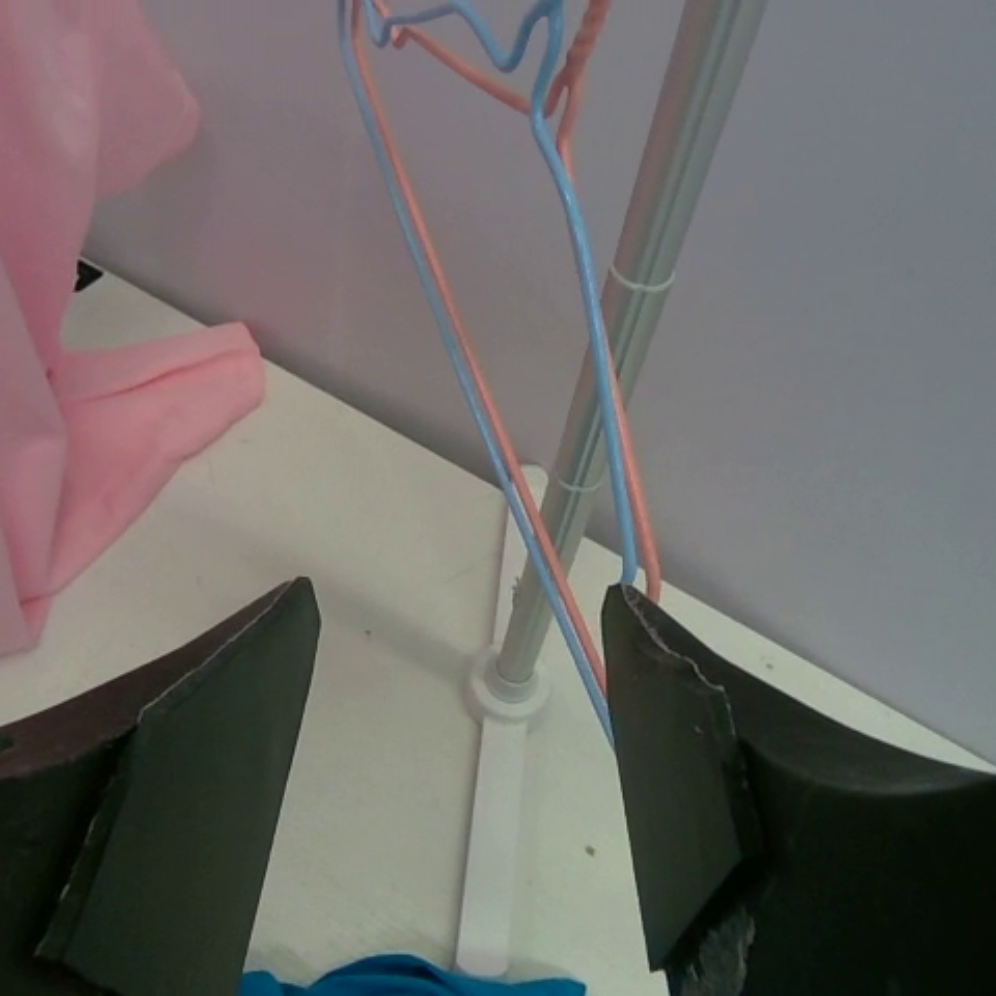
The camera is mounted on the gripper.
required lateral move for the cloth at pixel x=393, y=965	left
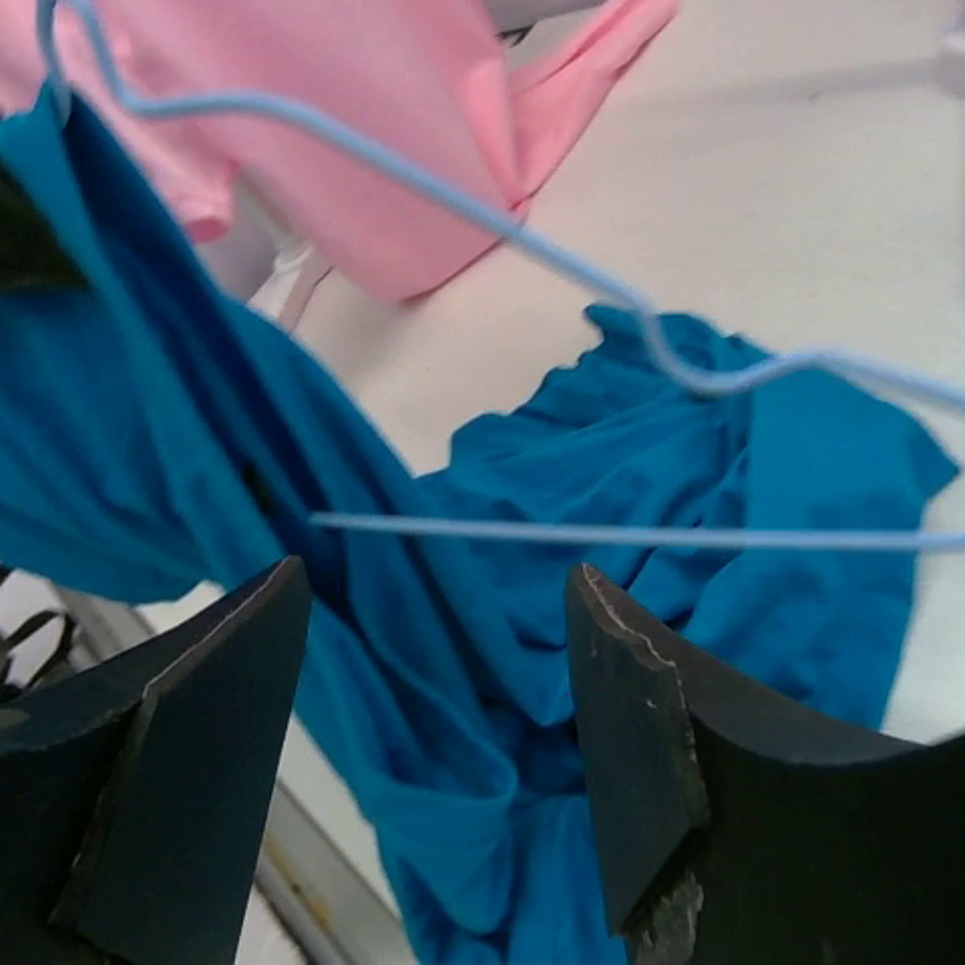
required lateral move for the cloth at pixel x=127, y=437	left
